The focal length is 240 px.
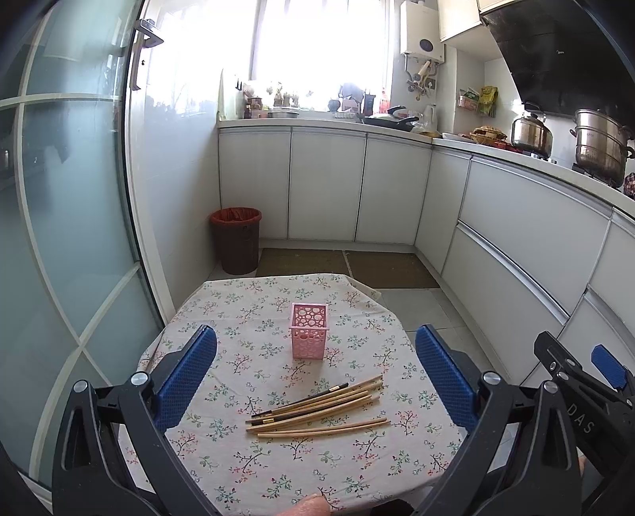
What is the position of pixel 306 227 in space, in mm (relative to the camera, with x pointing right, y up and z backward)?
(-67, 195, -1444)

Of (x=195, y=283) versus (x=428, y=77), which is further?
(x=428, y=77)

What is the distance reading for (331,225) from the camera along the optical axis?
1445 millimetres

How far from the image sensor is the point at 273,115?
1.471 metres

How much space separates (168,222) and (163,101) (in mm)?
438

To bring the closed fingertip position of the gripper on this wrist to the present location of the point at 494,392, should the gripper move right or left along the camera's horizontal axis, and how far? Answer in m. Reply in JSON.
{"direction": "right", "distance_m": 0.059}

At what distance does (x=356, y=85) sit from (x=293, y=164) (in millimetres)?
764

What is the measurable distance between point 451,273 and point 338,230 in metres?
0.697

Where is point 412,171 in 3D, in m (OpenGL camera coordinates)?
(0.553, 0.518, -1.286)

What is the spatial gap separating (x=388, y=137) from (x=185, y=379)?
4.585 ft

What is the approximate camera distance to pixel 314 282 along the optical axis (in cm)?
74.8

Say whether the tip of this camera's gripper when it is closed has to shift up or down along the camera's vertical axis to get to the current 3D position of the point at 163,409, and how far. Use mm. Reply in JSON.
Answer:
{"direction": "down", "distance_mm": 18}

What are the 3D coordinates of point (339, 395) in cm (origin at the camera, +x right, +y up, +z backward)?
(4.2, -26.2, -42.5)

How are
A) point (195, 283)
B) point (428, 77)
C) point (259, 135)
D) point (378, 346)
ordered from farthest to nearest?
point (428, 77) > point (259, 135) > point (195, 283) > point (378, 346)

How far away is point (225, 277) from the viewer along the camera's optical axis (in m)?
1.226

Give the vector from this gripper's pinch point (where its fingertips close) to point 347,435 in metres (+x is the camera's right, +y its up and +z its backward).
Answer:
(0.054, -0.275, -0.221)

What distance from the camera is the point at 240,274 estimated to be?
1266mm

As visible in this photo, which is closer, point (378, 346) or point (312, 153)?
point (378, 346)

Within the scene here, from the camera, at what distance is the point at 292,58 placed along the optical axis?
4.723ft

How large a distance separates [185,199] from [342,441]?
3.214 feet

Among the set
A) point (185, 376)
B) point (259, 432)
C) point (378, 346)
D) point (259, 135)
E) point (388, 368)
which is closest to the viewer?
point (185, 376)

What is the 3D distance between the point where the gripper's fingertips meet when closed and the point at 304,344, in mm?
379

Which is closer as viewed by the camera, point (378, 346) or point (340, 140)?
point (378, 346)

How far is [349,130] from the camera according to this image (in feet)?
3.837

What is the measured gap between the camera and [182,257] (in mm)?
895

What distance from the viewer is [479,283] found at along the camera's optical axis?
0.863 metres

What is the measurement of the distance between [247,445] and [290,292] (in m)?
0.448
